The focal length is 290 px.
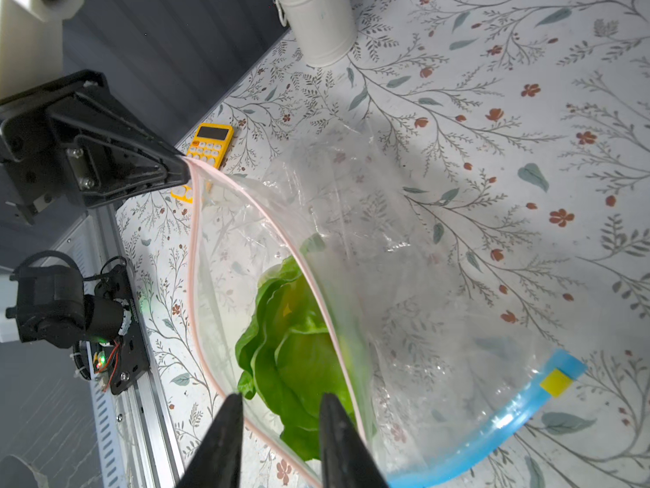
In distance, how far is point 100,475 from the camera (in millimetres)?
356

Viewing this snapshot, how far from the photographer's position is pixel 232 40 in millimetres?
564

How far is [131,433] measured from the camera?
362 mm

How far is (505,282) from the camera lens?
0.297 meters

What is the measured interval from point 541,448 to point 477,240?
164mm

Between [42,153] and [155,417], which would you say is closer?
[42,153]

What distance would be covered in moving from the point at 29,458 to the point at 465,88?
808 millimetres

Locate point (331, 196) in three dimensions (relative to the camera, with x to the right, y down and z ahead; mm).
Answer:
(5, -59, 389)

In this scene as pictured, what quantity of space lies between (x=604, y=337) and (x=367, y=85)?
363 mm

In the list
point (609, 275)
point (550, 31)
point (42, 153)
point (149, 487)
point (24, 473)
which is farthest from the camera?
point (24, 473)

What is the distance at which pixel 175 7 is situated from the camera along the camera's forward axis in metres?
0.476

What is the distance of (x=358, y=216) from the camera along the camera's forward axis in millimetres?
366

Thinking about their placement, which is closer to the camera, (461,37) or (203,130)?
(461,37)

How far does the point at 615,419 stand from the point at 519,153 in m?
0.224

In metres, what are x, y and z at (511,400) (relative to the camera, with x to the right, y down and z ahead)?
(0.150, 0.120, 0.265)

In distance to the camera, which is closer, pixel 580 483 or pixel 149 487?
pixel 580 483

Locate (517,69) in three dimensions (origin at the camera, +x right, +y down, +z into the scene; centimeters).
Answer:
(21.3, -18.3, 36.5)

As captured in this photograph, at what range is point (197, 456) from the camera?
0.211 feet

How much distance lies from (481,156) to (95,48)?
1.977 ft

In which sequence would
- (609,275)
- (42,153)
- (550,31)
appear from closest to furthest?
(42,153) → (609,275) → (550,31)

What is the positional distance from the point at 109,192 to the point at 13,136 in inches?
2.14

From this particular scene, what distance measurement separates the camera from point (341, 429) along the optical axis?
77 mm

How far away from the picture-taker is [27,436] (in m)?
0.419
